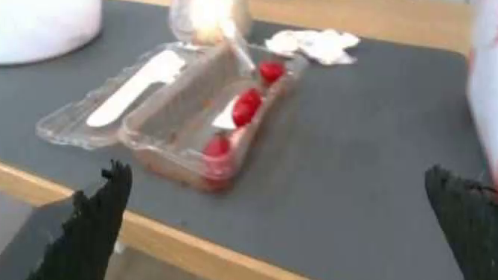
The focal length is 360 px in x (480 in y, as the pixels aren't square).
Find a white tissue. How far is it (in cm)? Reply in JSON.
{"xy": [326, 45], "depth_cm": 47.9}
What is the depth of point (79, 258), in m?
0.088
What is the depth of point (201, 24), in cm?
48.2
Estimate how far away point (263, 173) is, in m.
0.317
